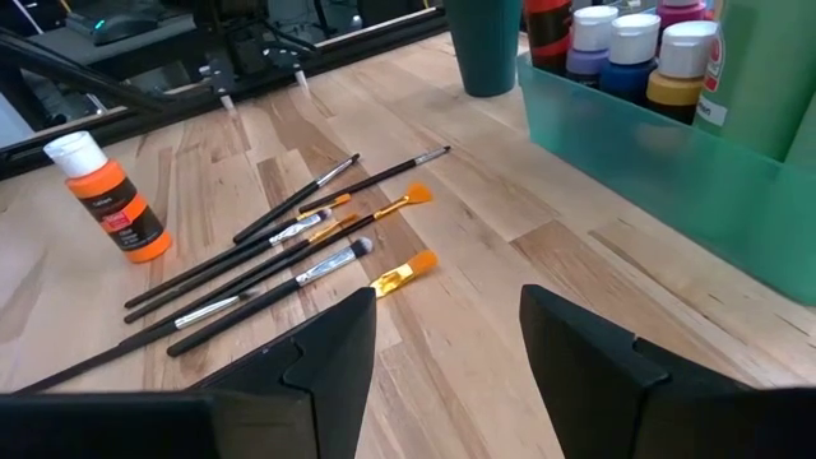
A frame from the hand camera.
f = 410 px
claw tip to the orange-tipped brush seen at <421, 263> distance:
14.3 cm
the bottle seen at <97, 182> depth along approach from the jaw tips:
17.6 cm
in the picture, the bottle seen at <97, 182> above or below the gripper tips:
above
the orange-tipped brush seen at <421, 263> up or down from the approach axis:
down
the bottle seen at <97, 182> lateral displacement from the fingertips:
22.9 cm to the left
